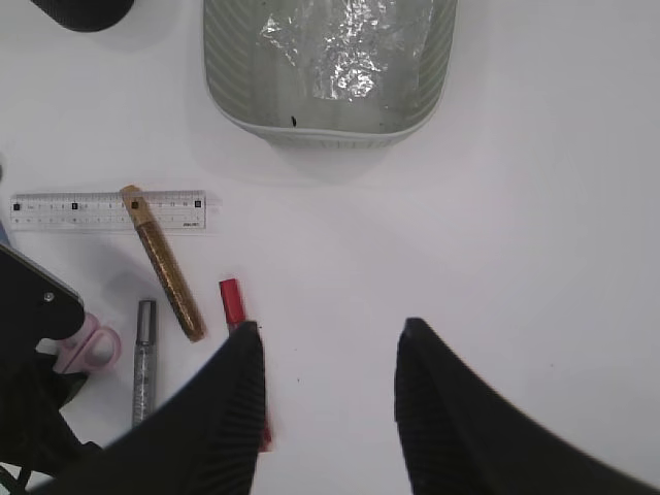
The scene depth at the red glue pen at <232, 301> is 15.0 in.
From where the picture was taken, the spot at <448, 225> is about 15.4 in away.
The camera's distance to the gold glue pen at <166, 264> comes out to 15.1 in.
